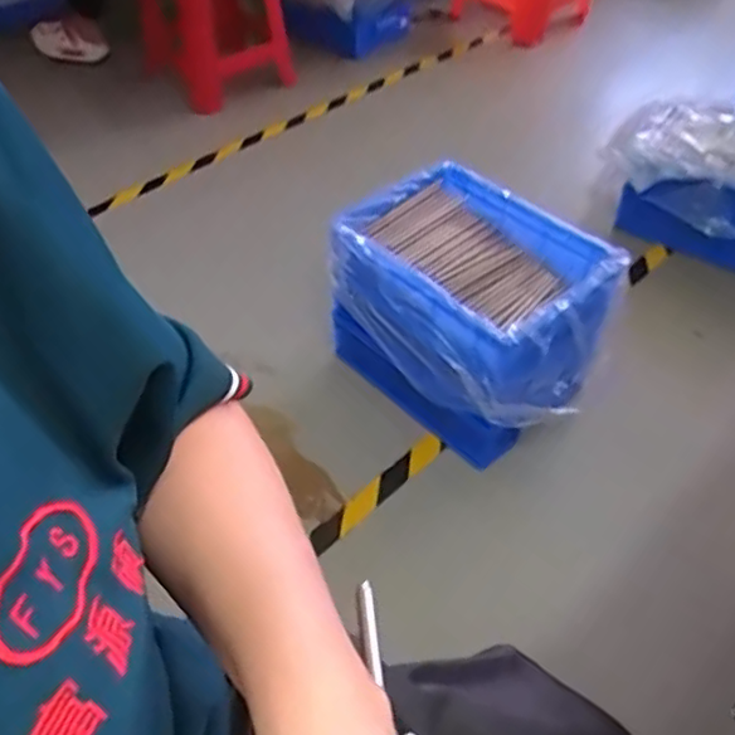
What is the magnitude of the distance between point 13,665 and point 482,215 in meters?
1.19

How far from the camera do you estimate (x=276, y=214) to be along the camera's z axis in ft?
7.61

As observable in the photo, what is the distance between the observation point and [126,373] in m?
0.24

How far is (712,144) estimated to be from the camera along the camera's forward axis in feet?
4.81

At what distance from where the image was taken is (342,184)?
7.335 feet

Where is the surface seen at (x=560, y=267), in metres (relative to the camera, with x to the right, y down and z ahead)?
(0.318, -0.165, 1.213)

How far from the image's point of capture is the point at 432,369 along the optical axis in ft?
3.72

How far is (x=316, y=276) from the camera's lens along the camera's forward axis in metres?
2.32

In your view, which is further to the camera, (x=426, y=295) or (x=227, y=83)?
(x=227, y=83)

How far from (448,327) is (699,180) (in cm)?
67.4

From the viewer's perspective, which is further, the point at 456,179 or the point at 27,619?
the point at 456,179

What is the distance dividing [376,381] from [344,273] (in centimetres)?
22.9

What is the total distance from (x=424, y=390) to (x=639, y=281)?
71.5 centimetres

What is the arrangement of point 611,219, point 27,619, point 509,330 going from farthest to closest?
1. point 611,219
2. point 509,330
3. point 27,619

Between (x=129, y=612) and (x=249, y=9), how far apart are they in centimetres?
187.4

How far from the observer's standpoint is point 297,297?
234.1 cm

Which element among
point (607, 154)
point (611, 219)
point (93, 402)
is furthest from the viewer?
point (611, 219)

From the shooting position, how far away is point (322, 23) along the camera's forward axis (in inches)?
75.99

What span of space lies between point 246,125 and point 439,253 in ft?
2.97

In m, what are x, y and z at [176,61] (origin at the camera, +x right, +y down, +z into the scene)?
(-0.497, -0.798, 1.919)

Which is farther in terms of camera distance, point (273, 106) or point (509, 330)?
point (273, 106)

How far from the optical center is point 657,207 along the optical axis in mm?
1537

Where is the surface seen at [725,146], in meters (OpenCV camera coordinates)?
(0.701, -0.432, 1.442)
